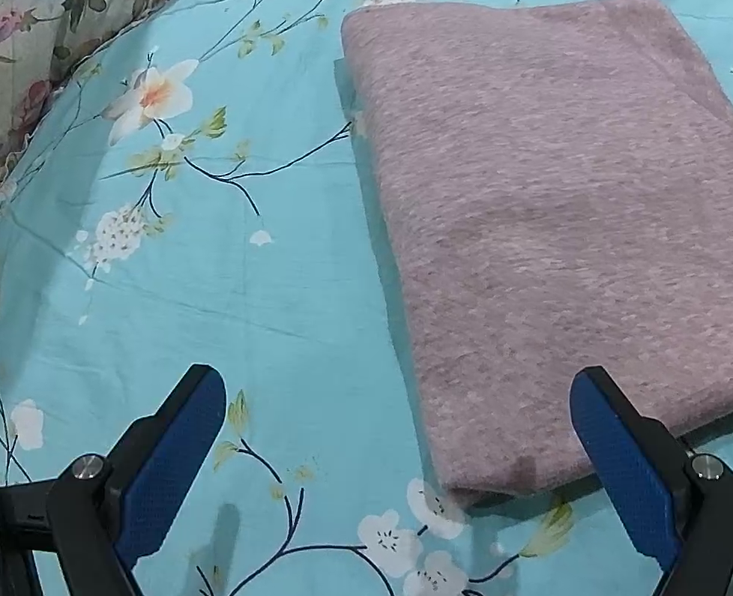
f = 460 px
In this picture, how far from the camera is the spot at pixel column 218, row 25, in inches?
14.7

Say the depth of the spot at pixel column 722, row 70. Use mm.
278

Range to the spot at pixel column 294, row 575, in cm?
16.5

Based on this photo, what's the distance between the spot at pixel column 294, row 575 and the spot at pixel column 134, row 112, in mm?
367

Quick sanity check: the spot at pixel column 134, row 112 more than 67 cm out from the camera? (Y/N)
N.

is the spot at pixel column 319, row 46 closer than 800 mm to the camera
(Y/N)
Y.

